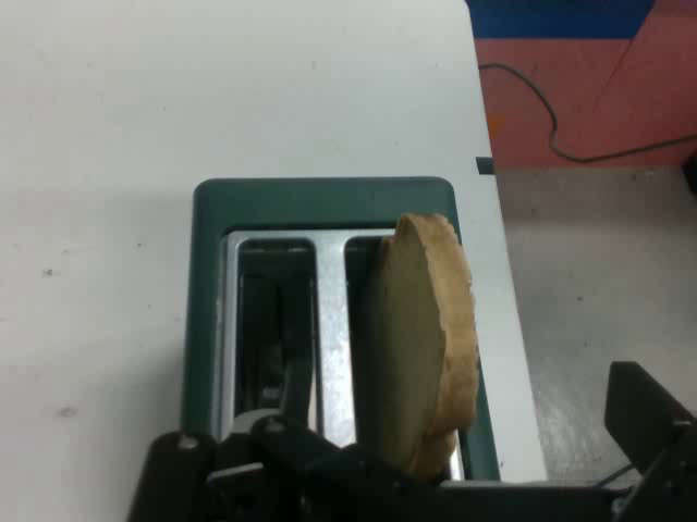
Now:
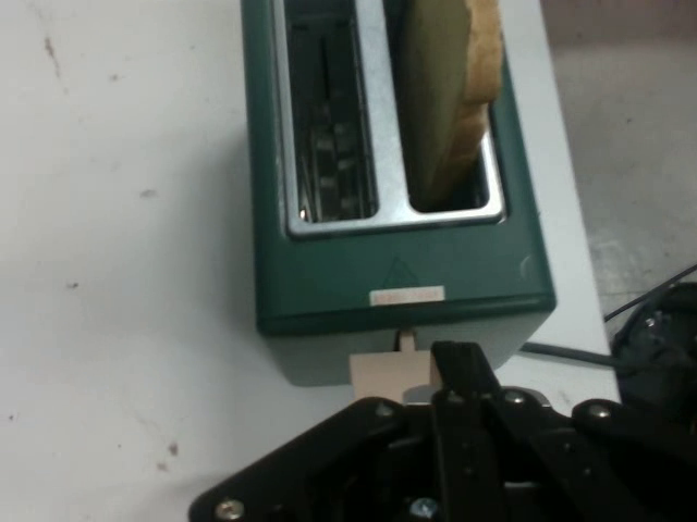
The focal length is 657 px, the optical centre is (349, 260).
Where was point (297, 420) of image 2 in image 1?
out of view
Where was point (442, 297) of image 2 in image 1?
out of view
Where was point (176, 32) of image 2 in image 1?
[125, 225]
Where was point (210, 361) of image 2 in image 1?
out of view
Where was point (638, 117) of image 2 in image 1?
[588, 296]
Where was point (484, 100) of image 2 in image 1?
[455, 427]
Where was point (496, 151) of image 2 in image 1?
[463, 461]
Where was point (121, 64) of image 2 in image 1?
[58, 257]
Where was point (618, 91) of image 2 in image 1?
[568, 269]
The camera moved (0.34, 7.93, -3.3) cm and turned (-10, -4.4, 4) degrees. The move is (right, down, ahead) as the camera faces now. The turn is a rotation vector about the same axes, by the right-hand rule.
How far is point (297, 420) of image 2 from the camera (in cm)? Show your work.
Match in image 1: out of view, so can't triangulate
Depth by eye ≈ 42.1 cm
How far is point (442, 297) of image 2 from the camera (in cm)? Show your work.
Match in image 1: out of view, so can't triangulate
Depth by eye ≈ 27.3 cm
